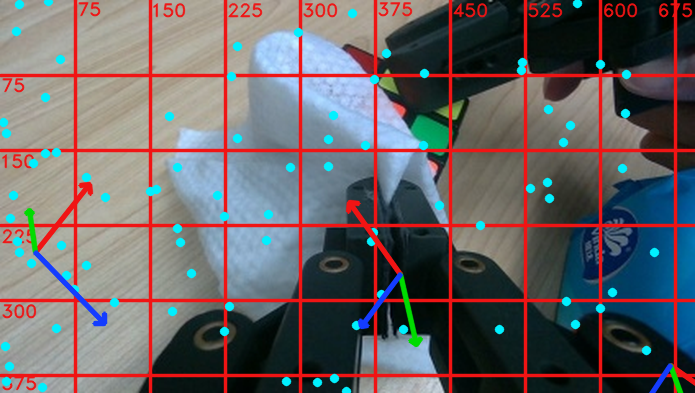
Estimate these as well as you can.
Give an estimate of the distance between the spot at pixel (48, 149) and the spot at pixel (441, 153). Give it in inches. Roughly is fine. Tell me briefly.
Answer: Just about 7 inches.
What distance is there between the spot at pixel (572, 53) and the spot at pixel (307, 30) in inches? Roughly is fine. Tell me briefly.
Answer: ~7 inches
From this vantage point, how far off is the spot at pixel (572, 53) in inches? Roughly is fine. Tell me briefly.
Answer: The spot at pixel (572, 53) sits about 4 inches away.
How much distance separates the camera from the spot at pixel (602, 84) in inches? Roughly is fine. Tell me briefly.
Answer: Its depth is about 10 inches.
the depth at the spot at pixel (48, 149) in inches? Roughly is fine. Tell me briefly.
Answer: The camera is 6 inches from the spot at pixel (48, 149).
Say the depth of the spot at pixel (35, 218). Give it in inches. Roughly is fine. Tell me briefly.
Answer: 6 inches or so.
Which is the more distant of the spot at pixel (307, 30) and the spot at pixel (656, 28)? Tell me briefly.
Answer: The spot at pixel (307, 30) is the more distant one.
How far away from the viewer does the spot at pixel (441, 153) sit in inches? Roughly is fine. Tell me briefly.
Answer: The camera is 5 inches from the spot at pixel (441, 153).
